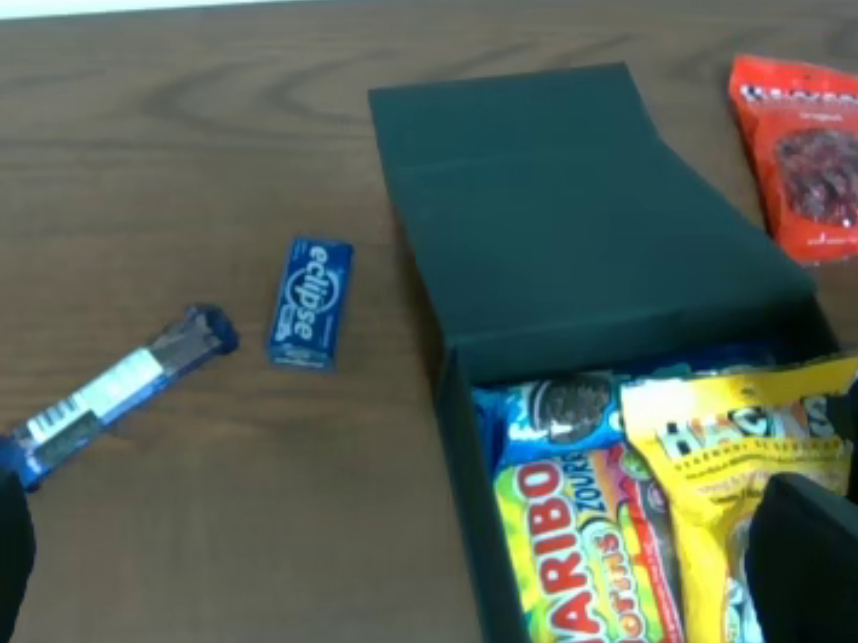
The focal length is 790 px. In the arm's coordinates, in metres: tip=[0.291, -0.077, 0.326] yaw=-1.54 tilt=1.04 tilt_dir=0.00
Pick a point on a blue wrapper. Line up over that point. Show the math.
Blue wrapper: pixel (315, 281)
Where the gripper would land: below the image
Gap right in the image ≈ -0.026 m
Gap up in the image ≈ 0.210 m
Image right, in the arm's axes = (cos(yaw), sin(yaw)) = (cos(-1.54), sin(-1.54)) = (0.031, -1.000)
Image up, in the arm's axes = (-sin(yaw), cos(yaw)) = (1.000, 0.031)
Move = gap right * image right + gap up * image up = -0.026 * (0.031, -1.000) + 0.210 * (1.000, 0.031) = (0.209, 0.033) m
New position = tip + move = (0.291, -0.077) + (0.209, 0.033) = (0.500, -0.044) m
Length of the move = sqrt(0.209^2 + 0.033^2) = 0.212 m
Lined up before the move (within 0.02 m)? 0.212 >= 0.02, so no
